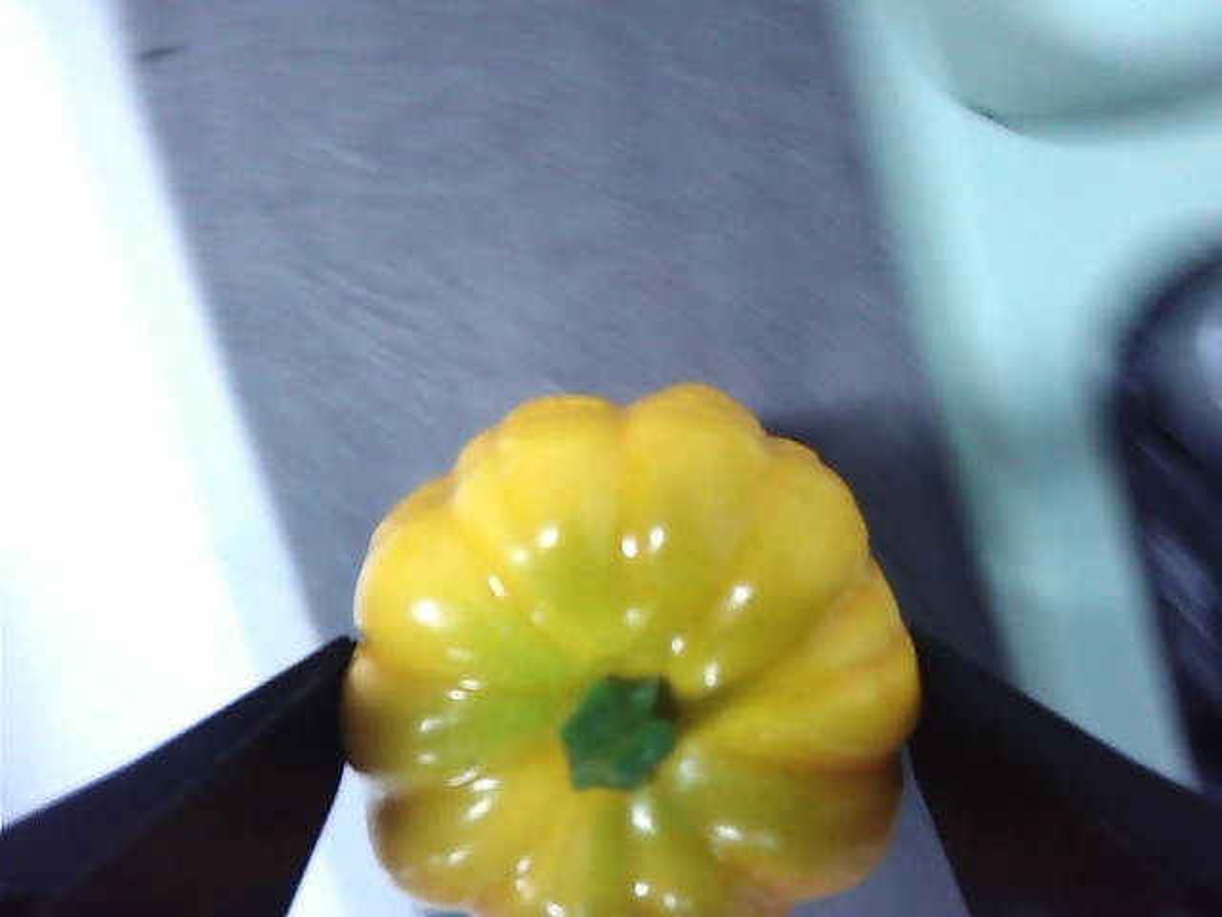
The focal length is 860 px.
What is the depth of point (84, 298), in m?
0.200
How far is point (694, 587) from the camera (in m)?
0.092
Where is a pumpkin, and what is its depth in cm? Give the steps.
Location: (632, 652)
Endpoints: (358, 650), (913, 650)
Size in the image = 913 - 358 = 555 px
True size ≈ 6.5 cm
Depth = focal length · true size / size in the image = 860 · 6.5 / 555 = 10.1 cm
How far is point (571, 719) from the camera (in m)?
0.091
